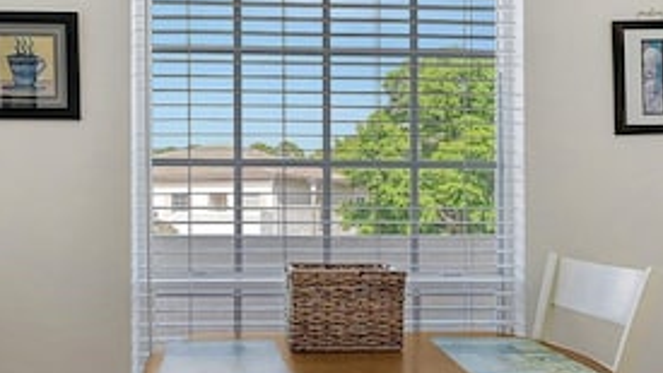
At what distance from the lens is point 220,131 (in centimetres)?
231

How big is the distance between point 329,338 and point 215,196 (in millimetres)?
736

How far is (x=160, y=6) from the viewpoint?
230cm

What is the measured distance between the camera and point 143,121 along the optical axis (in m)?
2.27

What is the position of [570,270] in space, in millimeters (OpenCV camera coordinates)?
(617, 222, 1956)

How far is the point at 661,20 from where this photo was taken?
7.87ft

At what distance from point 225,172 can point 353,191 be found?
1.34 ft

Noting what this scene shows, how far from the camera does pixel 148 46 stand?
227cm

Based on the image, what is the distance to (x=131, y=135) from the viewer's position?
7.29ft

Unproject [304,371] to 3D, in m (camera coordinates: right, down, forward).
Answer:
(-0.06, 0.39, 1.53)

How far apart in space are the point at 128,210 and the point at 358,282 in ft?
2.69

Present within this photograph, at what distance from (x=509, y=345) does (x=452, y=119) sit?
840 millimetres

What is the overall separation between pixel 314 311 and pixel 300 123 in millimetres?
781

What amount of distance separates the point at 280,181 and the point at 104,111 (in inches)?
22.5

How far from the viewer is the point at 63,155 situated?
2197 mm

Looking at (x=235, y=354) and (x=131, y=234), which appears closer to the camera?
(x=235, y=354)

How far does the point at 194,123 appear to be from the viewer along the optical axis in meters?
2.30

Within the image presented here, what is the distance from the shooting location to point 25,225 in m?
2.18

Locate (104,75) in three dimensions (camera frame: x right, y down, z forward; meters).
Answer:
(-0.68, -0.33, 2.22)

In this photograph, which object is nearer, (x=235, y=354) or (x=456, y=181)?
(x=235, y=354)

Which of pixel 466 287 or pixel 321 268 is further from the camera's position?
pixel 466 287
